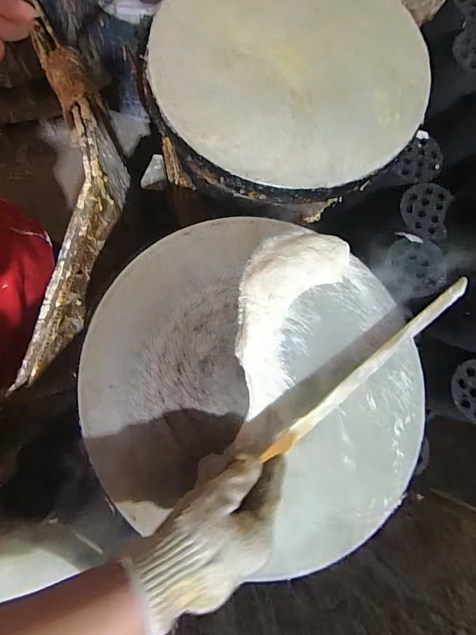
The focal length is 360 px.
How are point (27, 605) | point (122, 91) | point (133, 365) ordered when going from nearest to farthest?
point (27, 605)
point (133, 365)
point (122, 91)

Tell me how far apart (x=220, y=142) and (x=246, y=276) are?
0.18 meters

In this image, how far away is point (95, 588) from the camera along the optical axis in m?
0.29

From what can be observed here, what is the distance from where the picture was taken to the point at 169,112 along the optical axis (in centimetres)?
43.7

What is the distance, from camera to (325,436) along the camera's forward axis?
437mm

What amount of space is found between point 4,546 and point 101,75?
850 millimetres

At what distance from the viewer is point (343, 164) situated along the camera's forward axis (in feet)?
1.55

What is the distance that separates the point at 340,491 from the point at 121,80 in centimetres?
84.6

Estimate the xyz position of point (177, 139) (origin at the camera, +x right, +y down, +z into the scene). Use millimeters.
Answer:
(-86, -244, 448)

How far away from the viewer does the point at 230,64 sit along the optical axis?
44.5 cm

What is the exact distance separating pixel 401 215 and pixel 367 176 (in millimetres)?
210

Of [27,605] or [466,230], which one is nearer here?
[27,605]

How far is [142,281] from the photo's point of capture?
42.0 centimetres

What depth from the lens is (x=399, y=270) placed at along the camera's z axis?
657 millimetres

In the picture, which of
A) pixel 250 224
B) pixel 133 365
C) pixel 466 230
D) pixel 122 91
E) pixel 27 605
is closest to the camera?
pixel 27 605

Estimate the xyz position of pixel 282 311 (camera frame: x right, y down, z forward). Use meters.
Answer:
(0.043, -0.016, 0.429)

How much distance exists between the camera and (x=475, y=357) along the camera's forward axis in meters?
0.66

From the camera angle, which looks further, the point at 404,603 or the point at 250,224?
the point at 404,603

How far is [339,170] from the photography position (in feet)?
1.54

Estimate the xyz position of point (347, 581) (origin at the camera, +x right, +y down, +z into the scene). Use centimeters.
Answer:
(22.9, 58.7, 100.7)

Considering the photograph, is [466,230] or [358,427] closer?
[358,427]

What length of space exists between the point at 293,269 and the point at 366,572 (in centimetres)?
89.4

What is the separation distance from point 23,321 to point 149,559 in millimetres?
539
